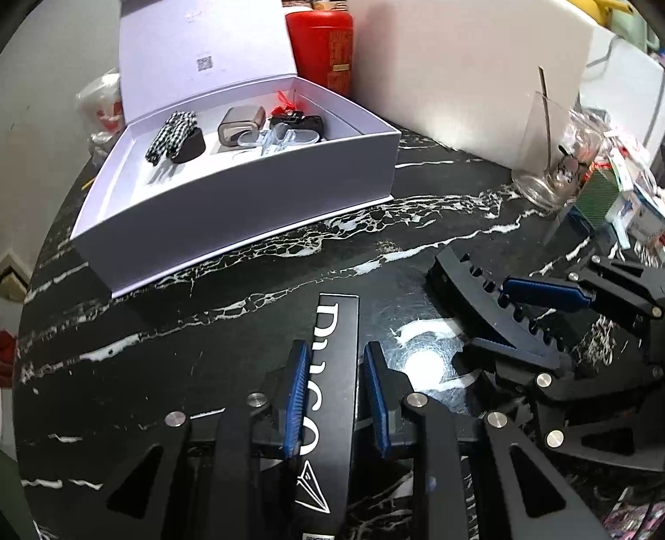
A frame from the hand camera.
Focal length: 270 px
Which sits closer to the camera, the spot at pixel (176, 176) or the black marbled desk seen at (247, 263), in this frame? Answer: the black marbled desk seen at (247, 263)
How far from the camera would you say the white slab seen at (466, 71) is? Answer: around 8.0 inches
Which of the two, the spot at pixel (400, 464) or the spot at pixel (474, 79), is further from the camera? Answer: the spot at pixel (474, 79)
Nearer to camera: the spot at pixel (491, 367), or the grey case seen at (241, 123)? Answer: the spot at pixel (491, 367)
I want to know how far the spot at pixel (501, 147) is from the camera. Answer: around 9.6 inches
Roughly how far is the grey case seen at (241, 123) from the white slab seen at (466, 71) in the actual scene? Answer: around 9.7 inches
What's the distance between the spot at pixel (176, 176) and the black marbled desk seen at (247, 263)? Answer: around 6.1 inches
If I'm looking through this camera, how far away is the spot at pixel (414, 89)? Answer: around 10.2 inches
